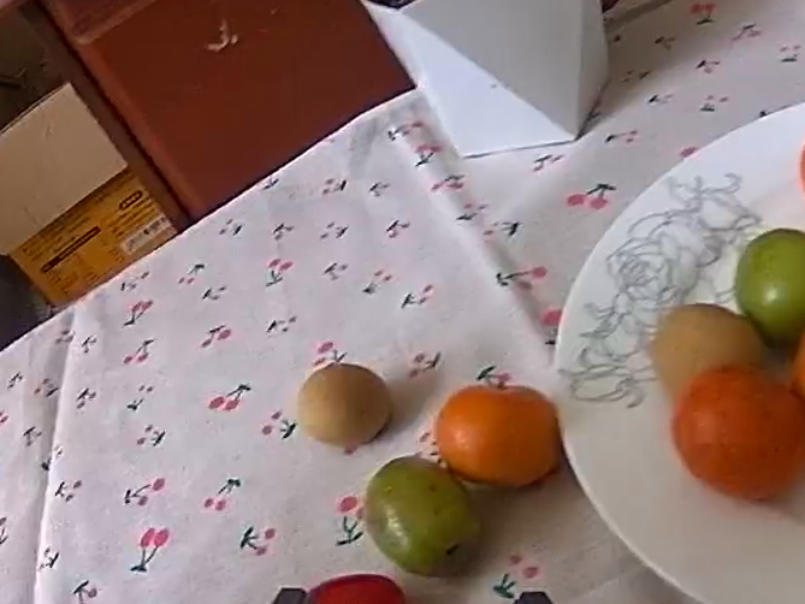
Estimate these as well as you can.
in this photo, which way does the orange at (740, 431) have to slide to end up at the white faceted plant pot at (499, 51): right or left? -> left
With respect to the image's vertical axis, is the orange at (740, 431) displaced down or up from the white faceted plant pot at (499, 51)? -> down
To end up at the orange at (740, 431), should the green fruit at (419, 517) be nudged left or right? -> right
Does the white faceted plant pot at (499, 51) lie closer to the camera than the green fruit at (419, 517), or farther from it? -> farther
